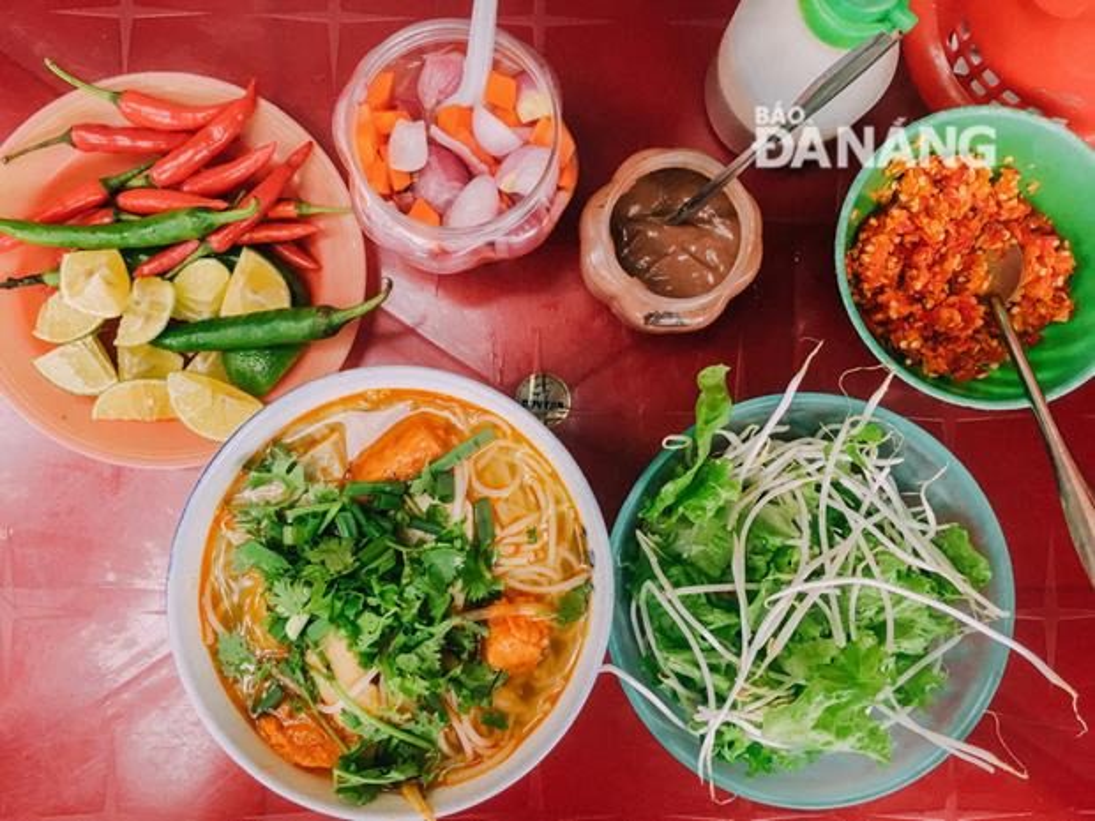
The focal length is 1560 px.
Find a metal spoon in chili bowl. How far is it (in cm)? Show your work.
Pixel: (1046, 424)
Edges: (993, 258), (1092, 583)
Span in pixels = √((1092 - 993)² + (583 - 258)²) = 340 px
Physical span ≈ 13.9 cm
Depth = focal length × physical span / span in pixels = 1560 × 13.9 / 340 = 63.8 cm
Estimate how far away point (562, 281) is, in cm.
72.6
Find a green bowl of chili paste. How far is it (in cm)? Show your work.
Pixel: (1049, 195)
Edges: (993, 106), (1007, 406)
Span in pixels = √((1007 - 993)² + (406 - 106)²) = 300 px
Physical span ≈ 13.2 cm
Depth = focal length × physical span / span in pixels = 1560 × 13.2 / 300 = 68.6 cm
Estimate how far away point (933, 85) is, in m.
0.715
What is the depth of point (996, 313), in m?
0.680
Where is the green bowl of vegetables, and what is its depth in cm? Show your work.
Pixel: (786, 576)
Edges: (716, 368), (878, 795)
Span in pixels = √((878 - 716)² + (795 - 368)²) = 457 px
Physical span ≈ 19.4 cm
Depth = focal length × physical span / span in pixels = 1560 × 19.4 / 457 = 66.2 cm
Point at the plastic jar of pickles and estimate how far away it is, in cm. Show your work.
Pixel: (454, 150)
Edges: (373, 50), (534, 248)
Span in pixels = √((534 - 373)² + (248 - 50)²) = 255 px
Physical span ≈ 11.1 cm
Depth = focal length × physical span / span in pixels = 1560 × 11.1 / 255 = 67.9 cm
